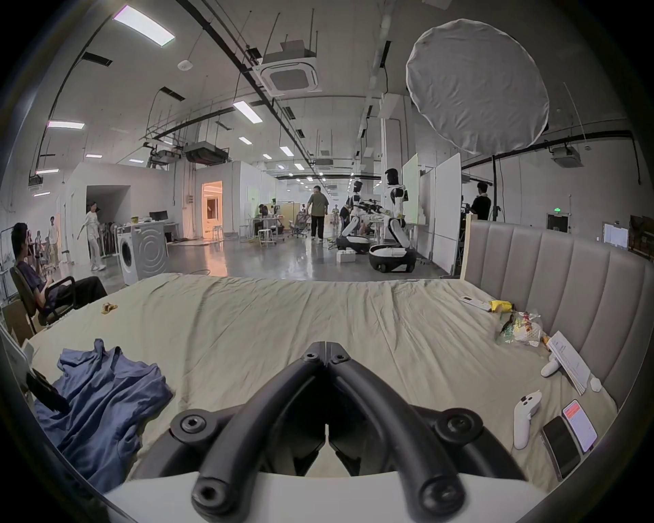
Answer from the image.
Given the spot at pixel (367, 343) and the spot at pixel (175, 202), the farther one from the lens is the spot at pixel (175, 202).
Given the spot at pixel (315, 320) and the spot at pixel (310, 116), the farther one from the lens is the spot at pixel (310, 116).
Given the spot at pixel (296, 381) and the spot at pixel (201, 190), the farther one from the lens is the spot at pixel (201, 190).
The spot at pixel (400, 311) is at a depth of 65 cm.
